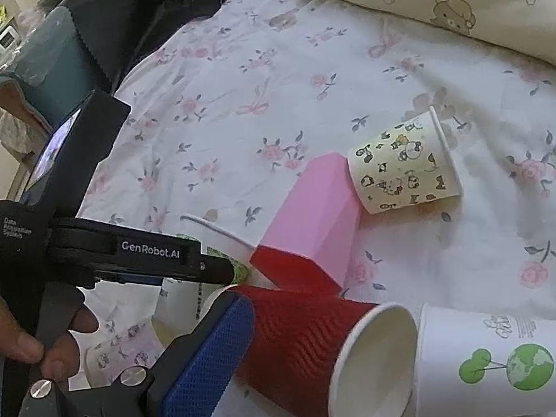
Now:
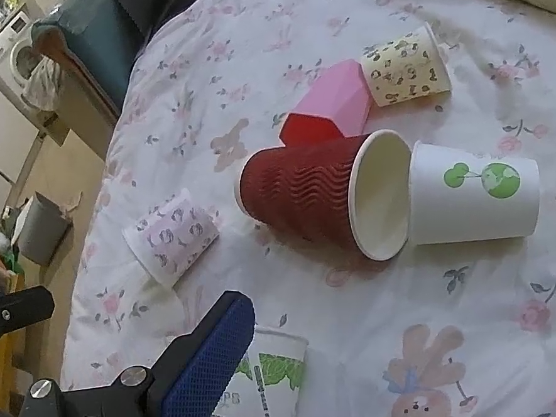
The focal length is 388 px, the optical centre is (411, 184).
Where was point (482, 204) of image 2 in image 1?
[505, 396]
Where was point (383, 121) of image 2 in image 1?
[376, 232]
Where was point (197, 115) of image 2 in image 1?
[163, 194]
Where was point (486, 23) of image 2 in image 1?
[504, 96]
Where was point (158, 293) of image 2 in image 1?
out of view
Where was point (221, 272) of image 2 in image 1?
hidden
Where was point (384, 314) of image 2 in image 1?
out of view
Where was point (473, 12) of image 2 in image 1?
[487, 77]
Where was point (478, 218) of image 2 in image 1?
[498, 409]
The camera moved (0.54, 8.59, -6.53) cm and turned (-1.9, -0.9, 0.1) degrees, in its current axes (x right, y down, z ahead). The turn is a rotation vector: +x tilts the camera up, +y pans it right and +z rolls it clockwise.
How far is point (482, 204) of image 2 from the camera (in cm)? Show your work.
Same point in image 1: (505, 396)
Lens distortion: too large to triangulate
Depth: about 23.1 cm
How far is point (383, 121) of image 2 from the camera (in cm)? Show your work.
Same point in image 1: (376, 232)
Lens distortion: small
With the camera's turn undone = (376, 232) rotated by (1.9, 0.9, -0.1) degrees = (382, 219)
Parallax in y = 219 - 121 = 98 px
Pixels from centre = 219 - 184 = 35 px
Depth = (focal length * move down - pixels from centre * move ahead) / parallax = (388 * 8.59 - 35 * (-6.53)) / 98 = (3332.92 - (-228.55)) / 98 = 3561.47 / 98 = 36.3 cm
